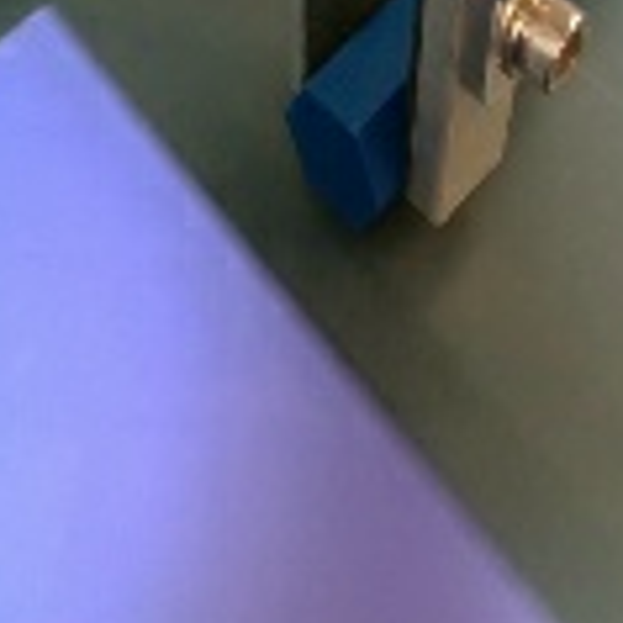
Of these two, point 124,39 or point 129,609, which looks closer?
point 129,609

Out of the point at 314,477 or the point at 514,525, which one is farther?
the point at 514,525

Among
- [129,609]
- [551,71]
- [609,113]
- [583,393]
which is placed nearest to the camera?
[129,609]

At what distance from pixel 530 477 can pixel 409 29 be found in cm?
6.3

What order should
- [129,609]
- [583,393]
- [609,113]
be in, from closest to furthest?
[129,609] → [583,393] → [609,113]

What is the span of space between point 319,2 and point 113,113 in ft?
0.195

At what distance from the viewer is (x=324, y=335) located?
5.67 inches

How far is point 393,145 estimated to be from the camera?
14.6 cm

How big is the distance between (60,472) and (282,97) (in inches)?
3.97

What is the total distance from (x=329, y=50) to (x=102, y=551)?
9.4 cm

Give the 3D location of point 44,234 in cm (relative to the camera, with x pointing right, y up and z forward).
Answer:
(-2.8, 0.6, 8.7)

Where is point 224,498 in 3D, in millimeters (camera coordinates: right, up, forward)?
(-8, -13, 75)

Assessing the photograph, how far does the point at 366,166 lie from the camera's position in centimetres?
14.3

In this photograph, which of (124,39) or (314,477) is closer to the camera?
(314,477)

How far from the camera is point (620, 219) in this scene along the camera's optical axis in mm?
152

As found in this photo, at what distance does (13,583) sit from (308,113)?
3.51 inches

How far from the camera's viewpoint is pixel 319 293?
5.80 inches

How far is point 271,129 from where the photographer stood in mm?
163

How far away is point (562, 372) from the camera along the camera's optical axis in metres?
0.140

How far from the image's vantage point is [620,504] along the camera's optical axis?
0.130 meters

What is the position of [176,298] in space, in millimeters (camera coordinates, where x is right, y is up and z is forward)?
(-13, 1, 83)

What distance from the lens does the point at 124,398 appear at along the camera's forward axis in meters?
0.079

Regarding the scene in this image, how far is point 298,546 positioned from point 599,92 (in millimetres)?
119
